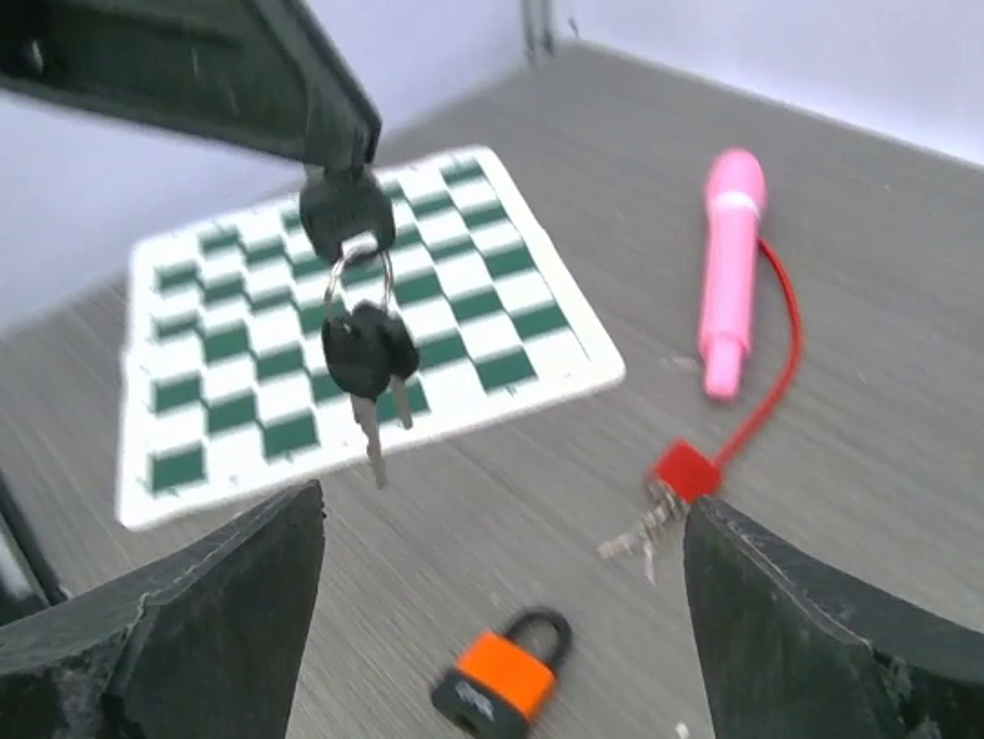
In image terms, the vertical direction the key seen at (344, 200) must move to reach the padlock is down.
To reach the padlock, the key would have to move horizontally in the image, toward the right.
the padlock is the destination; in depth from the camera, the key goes farther
